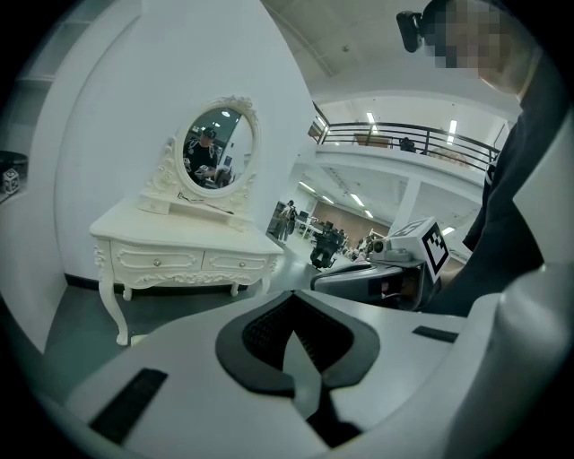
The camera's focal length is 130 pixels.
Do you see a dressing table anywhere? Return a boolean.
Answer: True
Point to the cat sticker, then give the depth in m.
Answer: This image doesn't seem to have a cat sticker in it.
